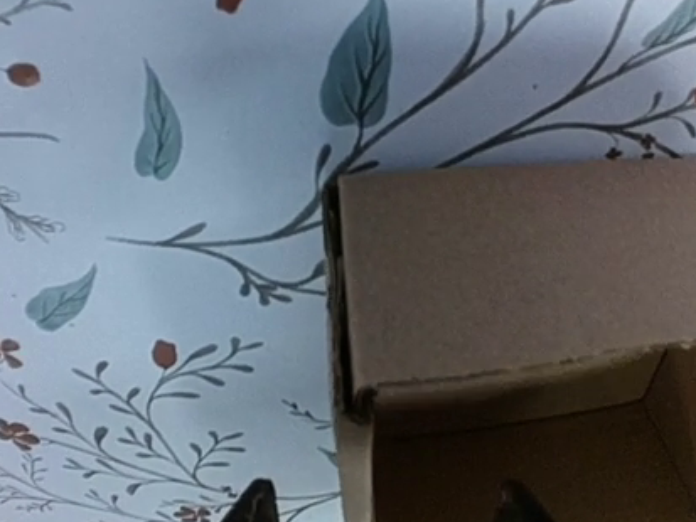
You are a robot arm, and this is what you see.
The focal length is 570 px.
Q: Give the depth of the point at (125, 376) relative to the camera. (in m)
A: 0.163
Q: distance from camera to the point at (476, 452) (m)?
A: 0.175
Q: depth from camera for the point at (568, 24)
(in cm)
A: 10.7
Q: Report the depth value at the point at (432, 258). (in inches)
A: 3.9
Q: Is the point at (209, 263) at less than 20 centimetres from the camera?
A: Yes.
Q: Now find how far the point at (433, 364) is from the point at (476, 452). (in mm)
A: 111
